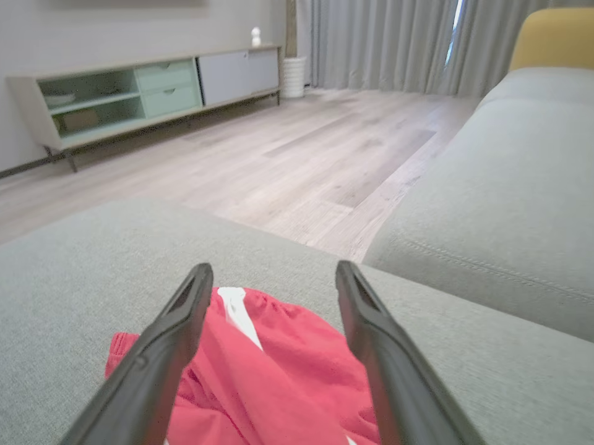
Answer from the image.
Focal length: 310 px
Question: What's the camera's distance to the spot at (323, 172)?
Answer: 152.3 cm

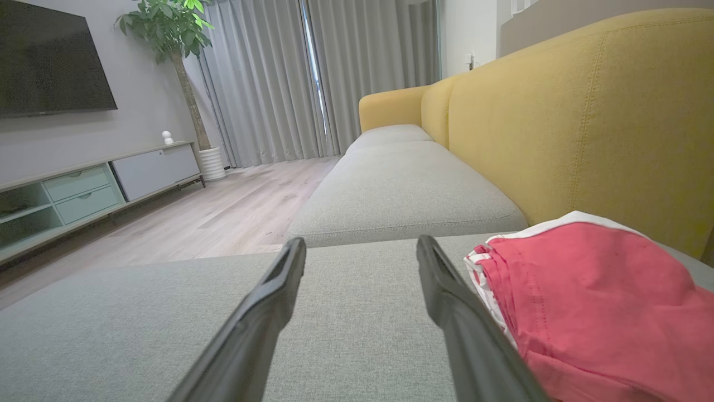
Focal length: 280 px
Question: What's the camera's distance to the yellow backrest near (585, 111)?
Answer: 44.9 cm

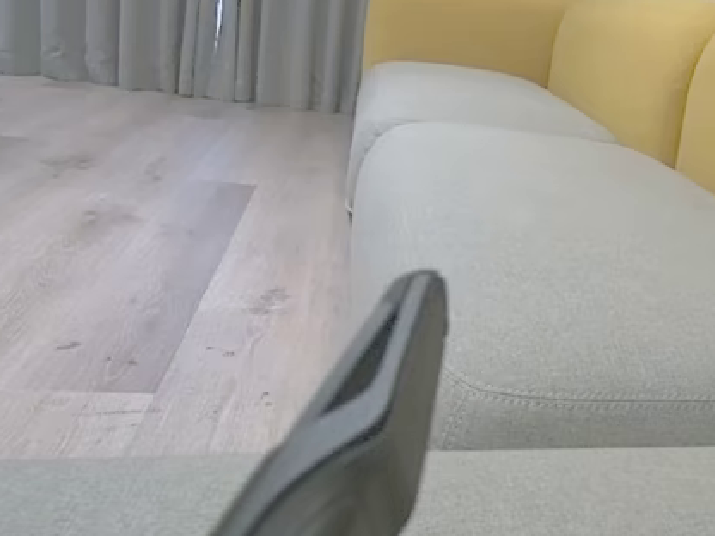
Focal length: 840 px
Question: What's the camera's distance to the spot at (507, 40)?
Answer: 272.8 cm

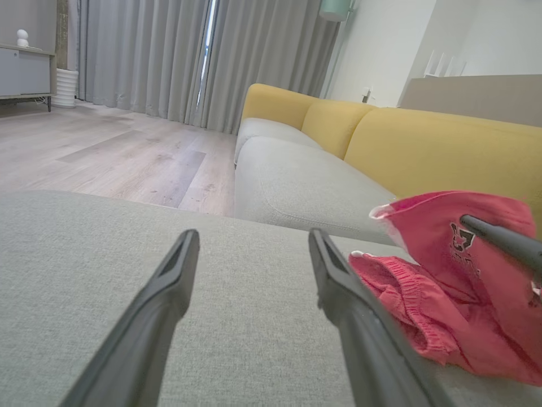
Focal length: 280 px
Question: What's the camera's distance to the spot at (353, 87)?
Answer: 261.2 cm

